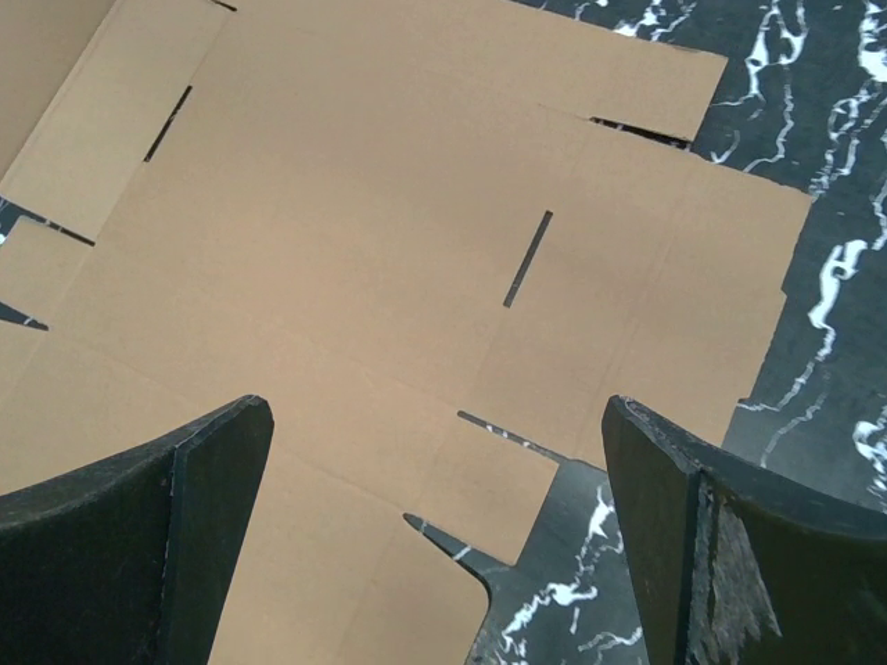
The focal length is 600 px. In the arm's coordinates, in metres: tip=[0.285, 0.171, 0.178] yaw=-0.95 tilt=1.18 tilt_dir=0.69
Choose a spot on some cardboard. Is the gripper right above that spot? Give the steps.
Cardboard: at (313, 234)
Where the gripper would land: (501, 466)
Error right in the picture ≈ -0.105 m
Error up in the picture ≈ 0.135 m
Picture right, in the arm's axes = (cos(yaw), sin(yaw)) = (cos(-0.95), sin(-0.95)) = (0.582, -0.813)
Picture up, in the arm's axes = (-sin(yaw), cos(yaw)) = (0.813, 0.582)
Move = error right × picture right + error up × picture up = -0.105 × (0.582, -0.813) + 0.135 × (0.813, 0.582) = (0.049, 0.164) m
New position = tip + move = (0.285, 0.171) + (0.049, 0.164) = (0.334, 0.335) m
Distance to move = √(0.049² + 0.164²) = 0.171 m
Lined up (within 0.02 m)? 0.171 ≥ 0.02, so no
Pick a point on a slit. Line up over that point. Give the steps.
Slit: at (162, 132)
Where the gripper would land: (501, 466)
Error right in the picture ≈ -0.214 m
Error up in the picture ≈ 0.218 m
Picture right, in the arm's axes = (cos(yaw), sin(yaw)) = (cos(-0.95), sin(-0.95)) = (0.582, -0.813)
Picture up, in the arm's axes = (-sin(yaw), cos(yaw)) = (0.813, 0.582)
Move = error right × picture right + error up × picture up = -0.214 × (0.582, -0.813) + 0.218 × (0.813, 0.582) = (0.053, 0.301) m
New position = tip + move = (0.285, 0.171) + (0.053, 0.301) = (0.338, 0.472) m
Distance to move = √(0.053² + 0.301²) = 0.306 m
Lined up before the move (within 0.02 m)? 0.306 ≥ 0.02, so no
